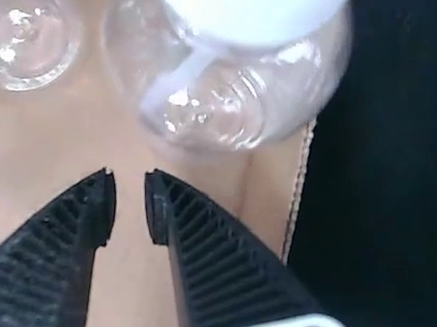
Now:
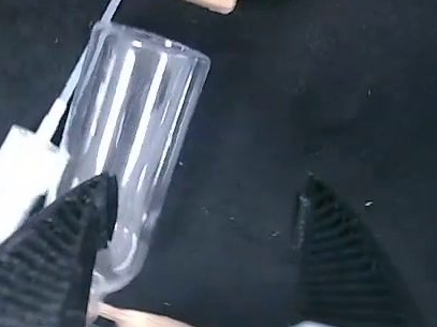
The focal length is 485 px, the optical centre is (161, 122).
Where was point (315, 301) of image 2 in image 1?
on the gripper
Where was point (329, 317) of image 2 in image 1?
on the gripper
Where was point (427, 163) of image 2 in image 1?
out of view
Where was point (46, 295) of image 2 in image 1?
on the gripper
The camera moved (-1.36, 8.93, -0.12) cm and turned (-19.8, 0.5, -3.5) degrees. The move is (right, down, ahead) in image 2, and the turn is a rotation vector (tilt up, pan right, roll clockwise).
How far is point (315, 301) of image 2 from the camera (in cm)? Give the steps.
Same point in image 1: it moves with the camera, so can't triangulate
Depth ≈ 8.8 cm
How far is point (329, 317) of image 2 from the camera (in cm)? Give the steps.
Same point in image 1: it moves with the camera, so can't triangulate
Depth ≈ 8.5 cm
